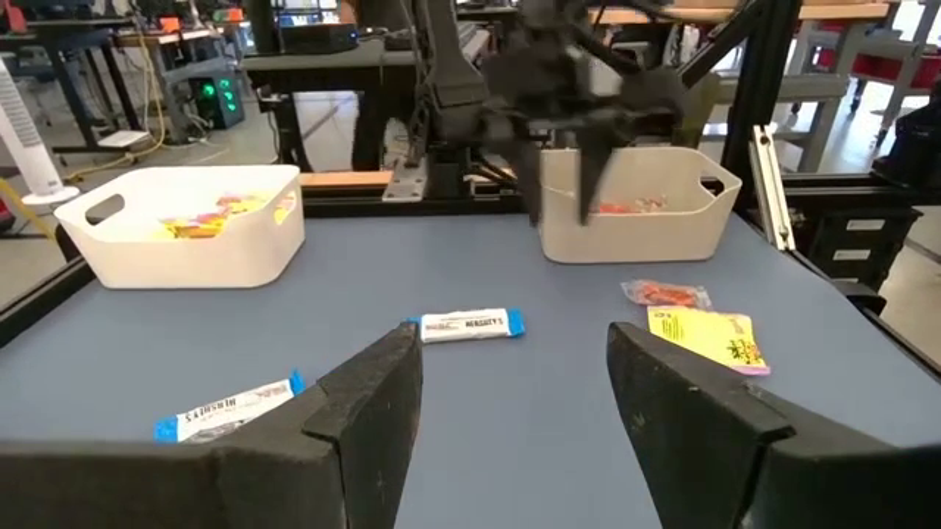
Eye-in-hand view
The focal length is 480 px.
<question>Which of the two gets the smaller horizontal pixel coordinate, the slim blue-and-white candy bar seen at <481, 324> or the yellow packet seen at <713, 332>?</question>
<answer>the slim blue-and-white candy bar</answer>
<question>Which of the slim blue-and-white candy bar seen at <481, 324> or the yellow packet seen at <713, 332> would a right-to-left scan of the image pass over first?</question>
<answer>the yellow packet</answer>
